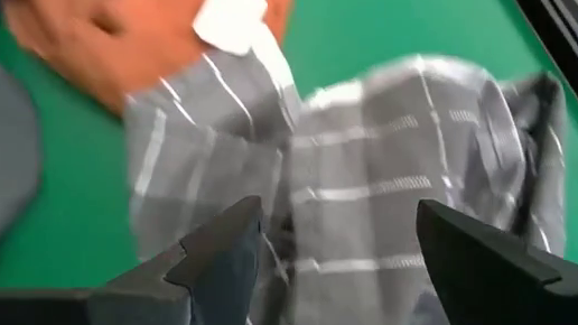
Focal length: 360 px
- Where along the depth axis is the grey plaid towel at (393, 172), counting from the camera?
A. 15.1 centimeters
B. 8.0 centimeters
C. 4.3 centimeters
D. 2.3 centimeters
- A
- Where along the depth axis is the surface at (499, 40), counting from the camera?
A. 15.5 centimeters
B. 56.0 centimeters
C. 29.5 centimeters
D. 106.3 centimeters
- C
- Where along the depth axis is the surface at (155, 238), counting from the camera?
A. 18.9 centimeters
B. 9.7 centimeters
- A
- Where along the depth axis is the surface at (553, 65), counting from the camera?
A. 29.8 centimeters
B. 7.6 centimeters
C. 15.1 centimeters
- A
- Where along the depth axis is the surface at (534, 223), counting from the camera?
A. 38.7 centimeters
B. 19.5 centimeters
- B
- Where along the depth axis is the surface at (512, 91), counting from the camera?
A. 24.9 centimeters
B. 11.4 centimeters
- A
